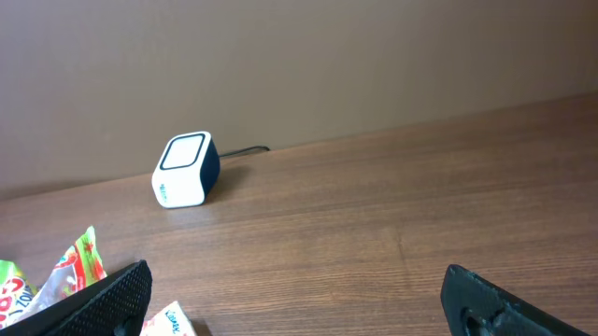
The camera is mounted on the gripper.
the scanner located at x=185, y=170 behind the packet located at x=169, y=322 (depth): 22 centimetres
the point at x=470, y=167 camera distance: 43 centimetres
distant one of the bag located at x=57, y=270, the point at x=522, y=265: the bag located at x=57, y=270
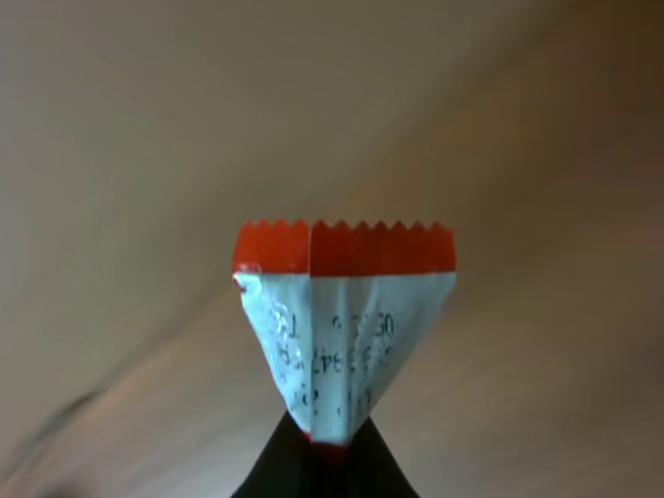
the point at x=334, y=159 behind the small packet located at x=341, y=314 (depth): 26 centimetres
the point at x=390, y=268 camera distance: 7 centimetres
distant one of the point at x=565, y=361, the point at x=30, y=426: the point at x=30, y=426
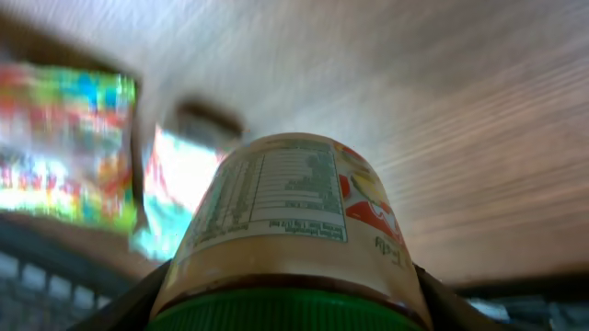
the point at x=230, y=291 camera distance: 6 centimetres
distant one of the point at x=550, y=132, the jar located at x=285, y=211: the point at x=550, y=132
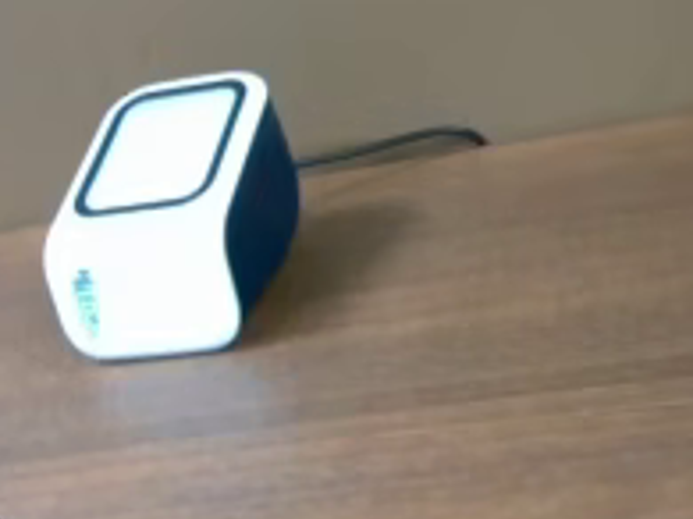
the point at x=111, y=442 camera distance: 50 centimetres
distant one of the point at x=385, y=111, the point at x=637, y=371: the point at x=385, y=111
